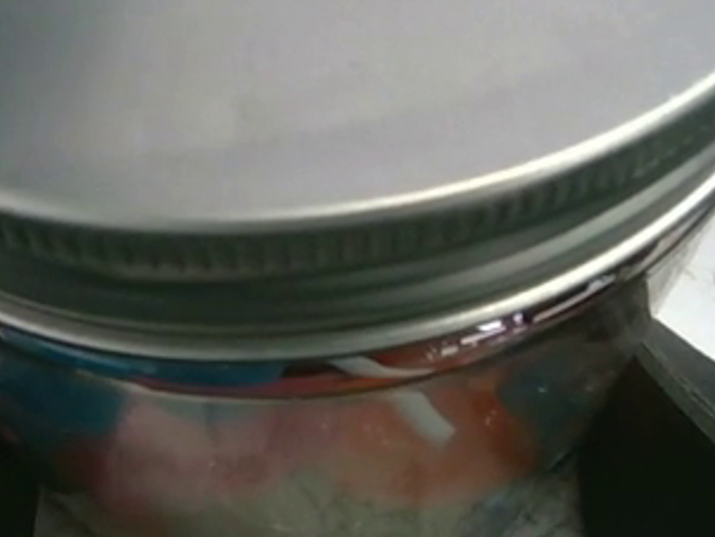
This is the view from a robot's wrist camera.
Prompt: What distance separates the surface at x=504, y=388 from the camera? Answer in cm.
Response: The depth is 7.3 cm.

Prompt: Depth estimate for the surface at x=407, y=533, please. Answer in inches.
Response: Somewhere near 3.8 in.

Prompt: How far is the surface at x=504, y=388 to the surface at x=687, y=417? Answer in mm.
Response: About 30 mm, straight-line.

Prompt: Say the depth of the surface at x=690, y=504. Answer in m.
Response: Its depth is about 0.094 m.

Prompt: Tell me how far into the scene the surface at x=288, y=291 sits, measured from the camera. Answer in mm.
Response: Estimated at 50 mm.

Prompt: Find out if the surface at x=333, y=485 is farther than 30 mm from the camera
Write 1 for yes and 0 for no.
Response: 1

